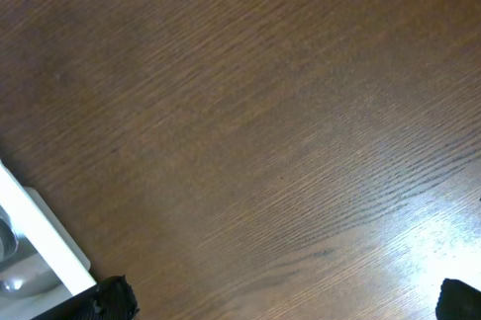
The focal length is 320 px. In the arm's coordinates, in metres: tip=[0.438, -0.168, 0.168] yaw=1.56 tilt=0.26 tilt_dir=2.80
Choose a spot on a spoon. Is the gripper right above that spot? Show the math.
Spoon: at (22, 277)
Spot straight below the gripper: (264, 181)
Gap right in the image ~ -0.190 m
Gap up in the image ~ -0.070 m
Image right, in the arm's axes = (cos(yaw), sin(yaw)) = (cos(1.56), sin(1.56)) = (0.011, 1.000)
Image up, in the arm's axes = (-sin(yaw), cos(yaw)) = (-1.000, 0.011)
Move = gap right * image right + gap up * image up = -0.190 * (0.011, 1.000) + (-0.070) * (-1.000, 0.011) = (0.068, -0.191) m
New position = tip + move = (0.438, -0.168) + (0.068, -0.191) = (0.506, -0.359) m
Distance to move = sqrt(0.068**2 + (-0.191)**2) = 0.203 m
Lined up (within 0.02 m)? 0.203 >= 0.02, so no
